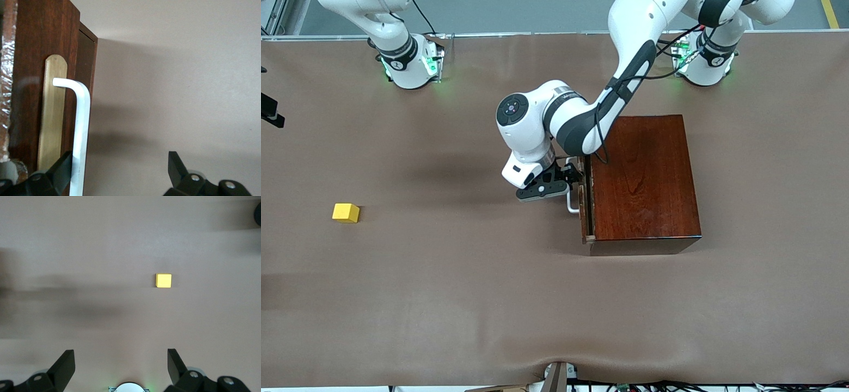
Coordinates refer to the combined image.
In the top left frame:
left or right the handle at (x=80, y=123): Left.
